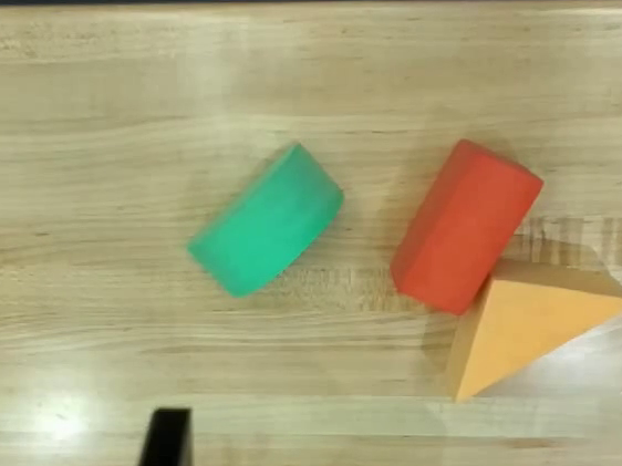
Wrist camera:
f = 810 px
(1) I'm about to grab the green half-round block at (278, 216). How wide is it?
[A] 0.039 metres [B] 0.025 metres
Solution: [A]
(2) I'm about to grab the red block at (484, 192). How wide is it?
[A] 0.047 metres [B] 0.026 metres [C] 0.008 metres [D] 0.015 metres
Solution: [A]
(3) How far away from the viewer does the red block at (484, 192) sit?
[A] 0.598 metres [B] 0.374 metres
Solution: [B]
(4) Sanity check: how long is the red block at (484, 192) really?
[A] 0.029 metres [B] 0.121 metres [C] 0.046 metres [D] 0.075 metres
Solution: [D]
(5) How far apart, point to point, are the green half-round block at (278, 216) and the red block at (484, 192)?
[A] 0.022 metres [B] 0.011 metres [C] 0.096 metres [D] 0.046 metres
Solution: [C]
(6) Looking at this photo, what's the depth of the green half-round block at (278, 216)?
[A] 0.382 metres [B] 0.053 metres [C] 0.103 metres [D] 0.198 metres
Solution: [A]
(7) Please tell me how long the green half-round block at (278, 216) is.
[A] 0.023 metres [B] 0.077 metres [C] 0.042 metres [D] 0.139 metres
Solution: [B]
